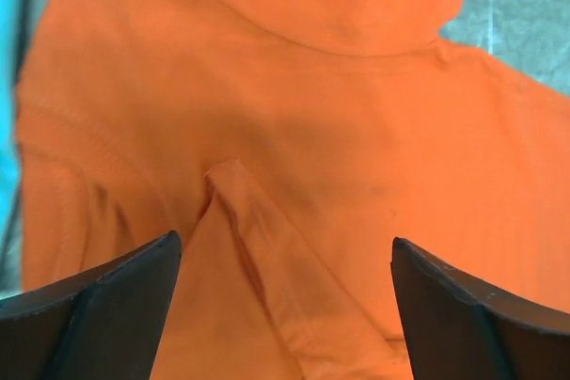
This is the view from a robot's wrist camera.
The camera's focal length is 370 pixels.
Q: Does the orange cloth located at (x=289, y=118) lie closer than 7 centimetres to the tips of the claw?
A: Nope.
